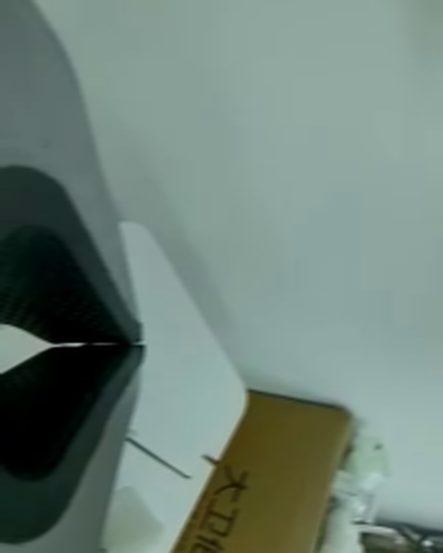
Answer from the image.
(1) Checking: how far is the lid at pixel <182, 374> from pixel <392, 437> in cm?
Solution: 69.9
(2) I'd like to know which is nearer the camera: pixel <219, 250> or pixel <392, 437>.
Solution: pixel <219, 250>
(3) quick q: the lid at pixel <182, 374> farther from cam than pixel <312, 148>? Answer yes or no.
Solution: Yes
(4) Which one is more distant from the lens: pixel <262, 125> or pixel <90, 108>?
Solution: pixel <90, 108>
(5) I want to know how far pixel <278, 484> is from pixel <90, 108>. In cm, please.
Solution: 77.8
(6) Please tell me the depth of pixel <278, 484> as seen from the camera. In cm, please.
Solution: 58.9
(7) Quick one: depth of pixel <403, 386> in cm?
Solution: 52.8
